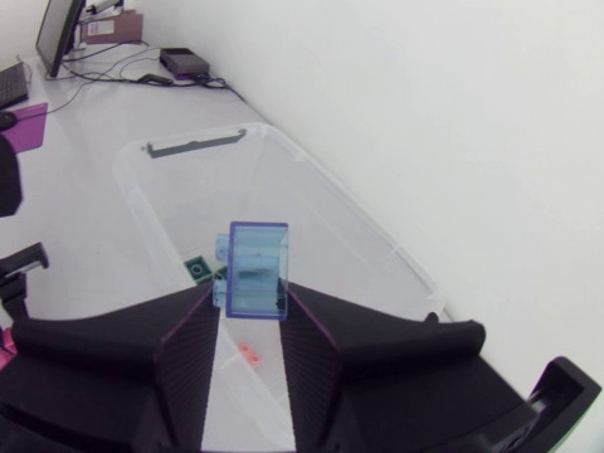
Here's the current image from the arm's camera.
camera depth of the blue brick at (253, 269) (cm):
10.2
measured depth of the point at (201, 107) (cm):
62.4
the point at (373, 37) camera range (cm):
45.1
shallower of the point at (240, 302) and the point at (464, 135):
point at (240, 302)
